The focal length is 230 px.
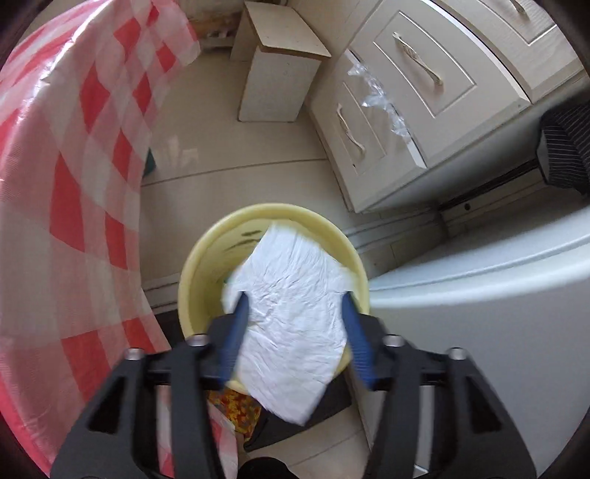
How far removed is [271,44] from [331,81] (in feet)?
0.564

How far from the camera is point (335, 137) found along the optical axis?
49.4 cm

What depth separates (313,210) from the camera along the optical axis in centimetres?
56.6

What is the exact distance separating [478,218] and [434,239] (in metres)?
0.206

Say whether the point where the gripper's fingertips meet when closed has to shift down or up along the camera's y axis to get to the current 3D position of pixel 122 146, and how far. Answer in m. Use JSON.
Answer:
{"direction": "up", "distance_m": 0.148}

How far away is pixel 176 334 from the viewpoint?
38.1 centimetres

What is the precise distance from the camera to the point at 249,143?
0.550 meters

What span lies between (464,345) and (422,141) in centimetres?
30.2

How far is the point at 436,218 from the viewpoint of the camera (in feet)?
2.496

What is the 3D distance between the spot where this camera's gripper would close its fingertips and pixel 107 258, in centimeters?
18.1

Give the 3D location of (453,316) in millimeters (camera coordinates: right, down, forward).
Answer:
(163, 79, 179)

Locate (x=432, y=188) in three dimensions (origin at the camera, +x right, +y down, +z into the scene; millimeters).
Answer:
(343, -124, 474)

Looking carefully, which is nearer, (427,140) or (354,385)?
(427,140)

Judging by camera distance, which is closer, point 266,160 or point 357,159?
point 357,159

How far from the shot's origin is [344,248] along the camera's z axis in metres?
0.270

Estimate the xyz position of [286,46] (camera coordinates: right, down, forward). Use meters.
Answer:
(-0.015, -0.408, 0.352)

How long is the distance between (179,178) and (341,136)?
1.268 ft

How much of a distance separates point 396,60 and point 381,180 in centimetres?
24.1

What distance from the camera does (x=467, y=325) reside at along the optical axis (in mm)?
163

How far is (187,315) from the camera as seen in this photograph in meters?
0.187

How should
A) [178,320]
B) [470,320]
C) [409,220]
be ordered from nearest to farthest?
[470,320]
[178,320]
[409,220]

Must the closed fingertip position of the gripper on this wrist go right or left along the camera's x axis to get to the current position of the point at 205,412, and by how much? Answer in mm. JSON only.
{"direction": "left", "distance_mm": 24}

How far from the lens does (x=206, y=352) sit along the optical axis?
2.84 inches

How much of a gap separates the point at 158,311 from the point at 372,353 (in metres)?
0.443

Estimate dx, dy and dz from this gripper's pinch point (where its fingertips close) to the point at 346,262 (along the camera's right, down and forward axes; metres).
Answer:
(0.065, -0.005, 0.146)

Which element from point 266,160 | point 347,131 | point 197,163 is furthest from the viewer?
point 266,160

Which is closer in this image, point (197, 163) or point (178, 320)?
point (178, 320)
